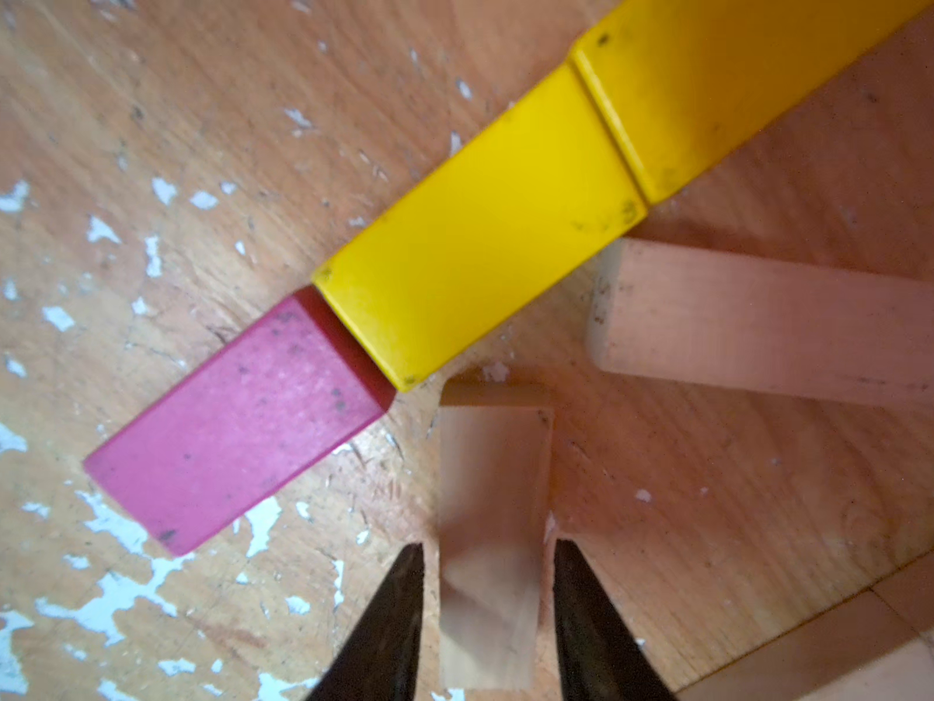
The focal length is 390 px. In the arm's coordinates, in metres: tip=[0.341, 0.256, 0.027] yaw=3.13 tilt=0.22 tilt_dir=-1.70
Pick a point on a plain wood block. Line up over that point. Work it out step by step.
Plain wood block: at (493, 516)
Where the gripper would land: (493, 566)
Error right in the picture ≈ 0.000 m
Error up in the picture ≈ 0.018 m
Picture right, in the arm's axes = (cos(yaw), sin(yaw)) = (cos(3.13), sin(3.13)) = (-1.000, 0.012)
Picture up, in the arm's axes = (-sin(yaw), cos(yaw)) = (-0.012, -1.000)
Move = error right × picture right + error up × picture up = 0.000 × (-1.000, 0.012) + 0.018 × (-0.012, -1.000) = (0.000, -0.018) m
New position = tip + move = (0.341, 0.256) + (0.000, -0.018) = (0.341, 0.238) m
Length of the move = √(0.000² + (-0.018)²) = 0.018 m
Lined up before the move (within 0.02 m)? 0.018 < 0.02, so yes
